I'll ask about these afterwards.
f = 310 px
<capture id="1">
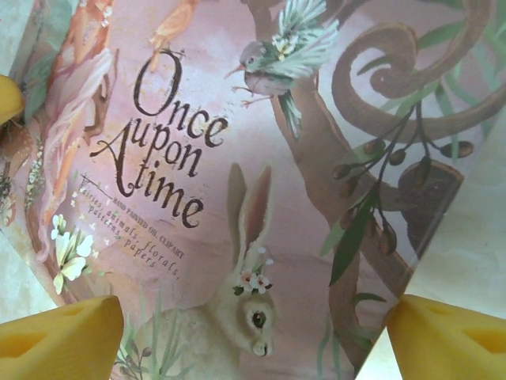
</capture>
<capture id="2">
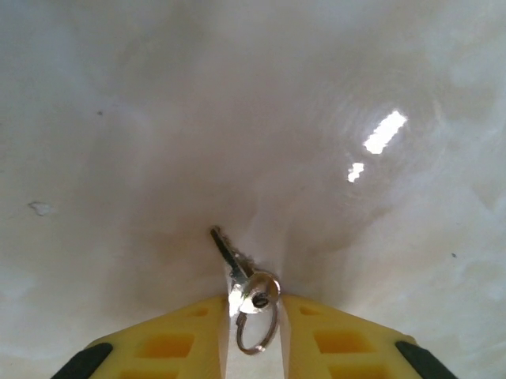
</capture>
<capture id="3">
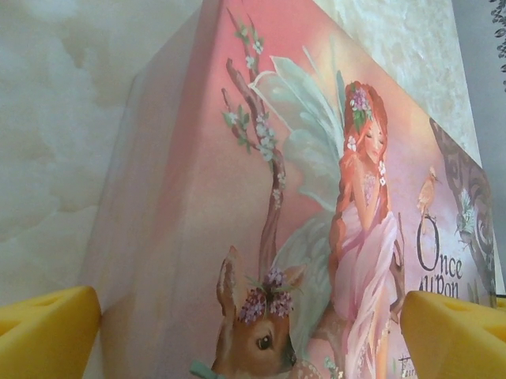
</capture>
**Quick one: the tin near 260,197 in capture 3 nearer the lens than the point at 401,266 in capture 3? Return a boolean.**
True

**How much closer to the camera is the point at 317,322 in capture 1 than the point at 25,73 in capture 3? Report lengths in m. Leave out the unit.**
0.047

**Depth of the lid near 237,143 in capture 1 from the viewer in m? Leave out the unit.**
0.098

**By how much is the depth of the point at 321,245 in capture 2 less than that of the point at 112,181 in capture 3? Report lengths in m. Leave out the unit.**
0.044

